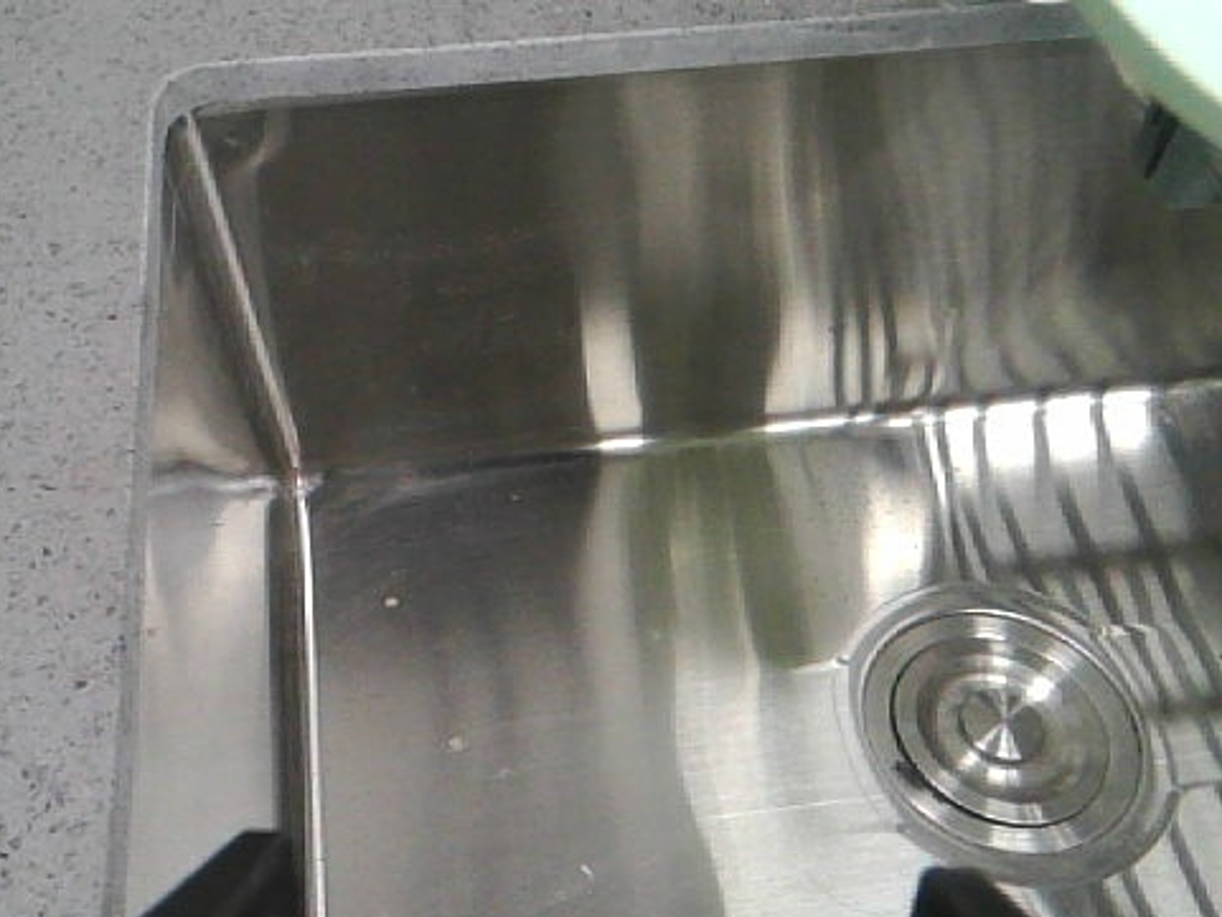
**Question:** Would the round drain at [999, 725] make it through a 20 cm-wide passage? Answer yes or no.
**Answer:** yes

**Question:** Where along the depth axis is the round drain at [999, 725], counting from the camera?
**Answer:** 50.6 cm

